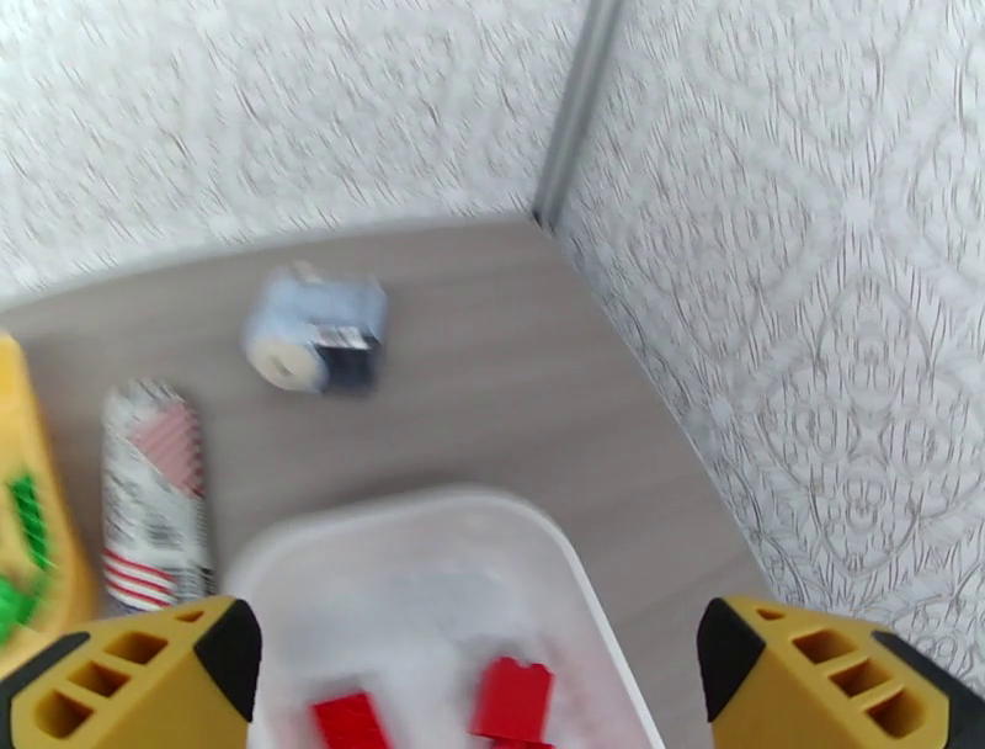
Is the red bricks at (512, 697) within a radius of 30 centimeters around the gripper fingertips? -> Yes
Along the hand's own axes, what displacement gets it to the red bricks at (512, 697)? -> Right by 0.9 centimeters; down by 14.5 centimeters; forward by 6.1 centimeters
